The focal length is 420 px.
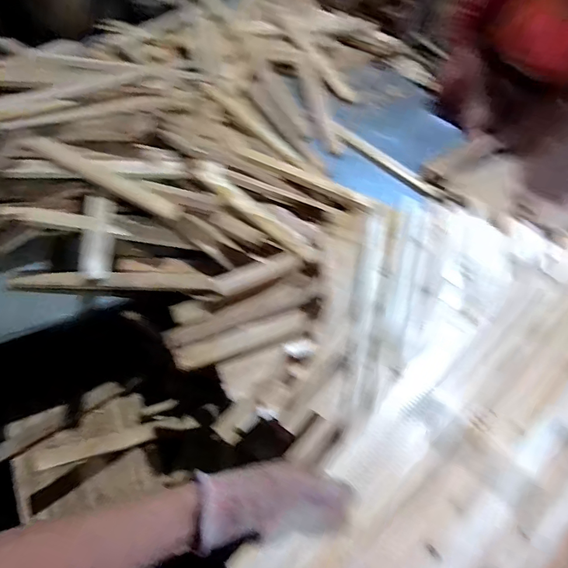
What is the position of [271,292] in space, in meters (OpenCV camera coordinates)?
(-0.032, 0.020, 0.880)

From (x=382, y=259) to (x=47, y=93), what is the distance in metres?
0.884

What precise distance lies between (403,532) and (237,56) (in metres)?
1.534

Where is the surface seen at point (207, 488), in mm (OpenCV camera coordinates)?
(-69, 183, 355)

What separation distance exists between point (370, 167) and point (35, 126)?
0.922 metres

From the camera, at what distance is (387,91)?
1.610 m

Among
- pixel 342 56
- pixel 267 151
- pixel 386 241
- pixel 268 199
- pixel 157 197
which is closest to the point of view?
pixel 386 241

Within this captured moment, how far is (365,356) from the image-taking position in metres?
0.570

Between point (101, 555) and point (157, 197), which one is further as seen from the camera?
point (157, 197)

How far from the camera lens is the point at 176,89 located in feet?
3.777

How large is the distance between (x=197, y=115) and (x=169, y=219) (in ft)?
1.564

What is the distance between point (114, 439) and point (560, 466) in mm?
843

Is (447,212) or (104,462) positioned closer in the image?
(447,212)

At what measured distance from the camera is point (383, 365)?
55.7 cm

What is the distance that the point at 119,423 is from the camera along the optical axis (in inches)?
37.88

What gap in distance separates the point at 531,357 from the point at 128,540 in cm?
46.3

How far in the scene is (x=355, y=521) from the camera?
0.377 meters

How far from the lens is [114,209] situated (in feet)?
3.097

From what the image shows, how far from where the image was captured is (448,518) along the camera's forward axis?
0.393 metres

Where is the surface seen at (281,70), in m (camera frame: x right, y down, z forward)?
(-0.018, -0.687, 1.427)

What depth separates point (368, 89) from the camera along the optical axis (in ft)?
5.304

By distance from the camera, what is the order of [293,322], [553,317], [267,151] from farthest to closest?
[267,151]
[293,322]
[553,317]

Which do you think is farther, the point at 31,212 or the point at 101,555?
the point at 31,212
